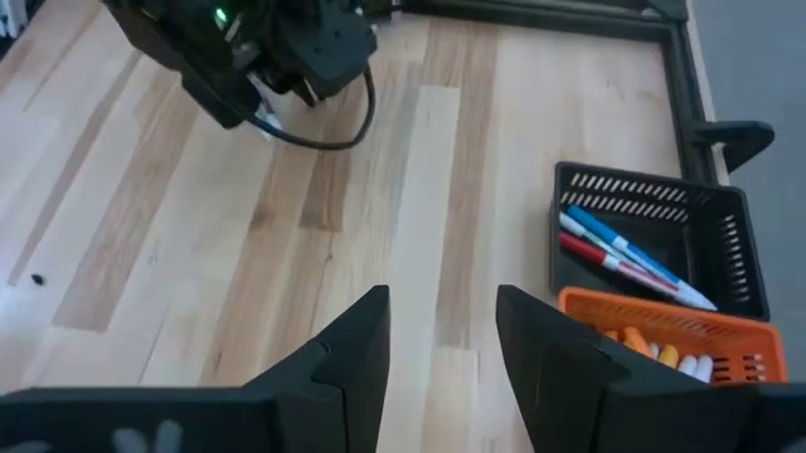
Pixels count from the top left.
Robot self-check: advance 7 inches in gripper direction; still short of the black bin at [661, 246]?
Yes.
sideways + vertical offset from gripper axis to the adjoining orange bin at [666, 334]
7.6 inches to the right / 5.2 inches down.
After a 3.8 inches push forward along its pointing axis, is the end effector still shy of the adjoining orange bin at [666, 334]?
Yes.
does the tool need to go right to center on the black bin at [661, 246]
Yes.
